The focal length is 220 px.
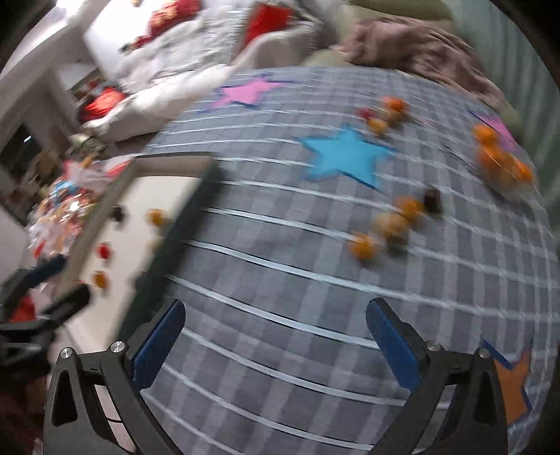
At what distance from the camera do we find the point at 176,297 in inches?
7.47

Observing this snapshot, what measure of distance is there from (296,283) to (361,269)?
55mm

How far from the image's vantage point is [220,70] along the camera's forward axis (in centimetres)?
85.9

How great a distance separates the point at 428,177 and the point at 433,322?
0.523 feet

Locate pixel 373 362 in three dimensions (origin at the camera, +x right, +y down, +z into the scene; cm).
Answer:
(7.3, 9.1, 12.8)

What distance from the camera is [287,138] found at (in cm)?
27.3

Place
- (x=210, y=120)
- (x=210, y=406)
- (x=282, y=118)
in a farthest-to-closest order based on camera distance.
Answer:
(x=210, y=120) > (x=282, y=118) > (x=210, y=406)

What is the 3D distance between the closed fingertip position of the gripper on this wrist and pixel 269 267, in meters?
0.058

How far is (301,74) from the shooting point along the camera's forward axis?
0.405 metres

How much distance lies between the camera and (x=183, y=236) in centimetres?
22.2

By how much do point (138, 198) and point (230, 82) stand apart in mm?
421

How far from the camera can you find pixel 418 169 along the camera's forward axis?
0.664ft

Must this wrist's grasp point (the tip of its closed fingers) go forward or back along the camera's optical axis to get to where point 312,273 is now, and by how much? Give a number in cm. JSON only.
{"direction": "forward", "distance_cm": 4.6}

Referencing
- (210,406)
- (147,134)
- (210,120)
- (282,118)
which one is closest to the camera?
(210,406)

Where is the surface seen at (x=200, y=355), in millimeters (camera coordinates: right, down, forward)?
(-64, 100, 158)

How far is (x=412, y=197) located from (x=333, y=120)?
170 mm

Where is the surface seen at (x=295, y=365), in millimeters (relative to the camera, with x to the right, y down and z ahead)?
(15, 94, 141)

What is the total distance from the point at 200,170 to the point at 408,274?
268 millimetres

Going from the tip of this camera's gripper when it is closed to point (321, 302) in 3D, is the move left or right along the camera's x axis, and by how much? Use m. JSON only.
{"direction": "right", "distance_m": 0.035}

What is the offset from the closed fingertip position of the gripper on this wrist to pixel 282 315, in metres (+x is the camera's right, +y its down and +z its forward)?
(0.005, 0.024, 0.034)

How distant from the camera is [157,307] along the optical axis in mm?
188

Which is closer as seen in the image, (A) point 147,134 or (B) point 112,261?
(B) point 112,261

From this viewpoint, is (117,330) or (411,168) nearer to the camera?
(117,330)

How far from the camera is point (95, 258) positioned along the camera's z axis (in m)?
0.246

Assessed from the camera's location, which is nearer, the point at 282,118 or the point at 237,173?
the point at 237,173

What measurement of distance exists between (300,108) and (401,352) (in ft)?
1.184

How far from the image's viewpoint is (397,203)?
18.8 centimetres
